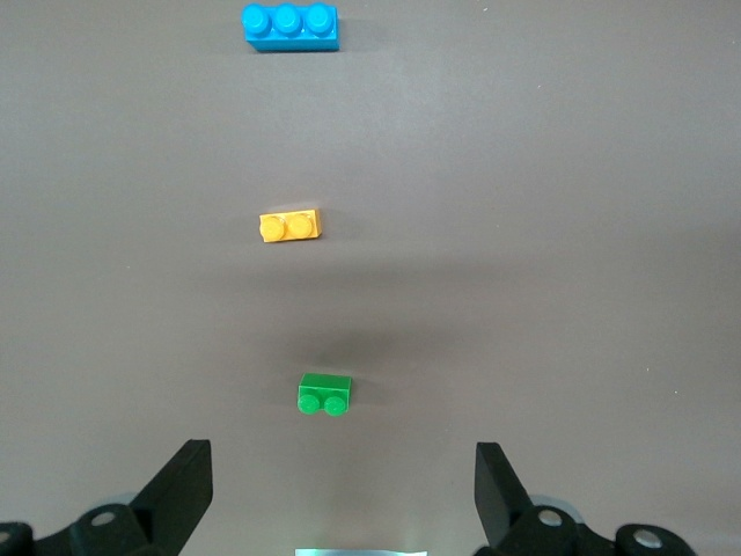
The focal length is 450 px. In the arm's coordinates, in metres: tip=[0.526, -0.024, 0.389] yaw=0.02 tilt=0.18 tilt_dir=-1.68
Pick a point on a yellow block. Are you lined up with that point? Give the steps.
Yellow block: at (302, 225)
Where the gripper would land: (372, 246)
Error right in the picture ~ -0.078 m
Error up in the picture ~ 0.033 m
Picture right, in the arm's axes = (cos(yaw), sin(yaw)) = (cos(0.02), sin(0.02)) = (1.000, 0.020)
Picture up, in the arm's axes = (-sin(yaw), cos(yaw)) = (-0.020, 1.000)
Move = error right * picture right + error up * picture up = -0.078 * (1.000, 0.020) + 0.033 * (-0.020, 1.000) = (-0.079, 0.031) m
New position = tip + move = (0.526, -0.024) + (-0.079, 0.031) = (0.447, 0.007) m
Length of the move = sqrt((-0.079)**2 + 0.031**2) = 0.085 m
Lined up (within 0.02 m)? 0.085 >= 0.02, so no
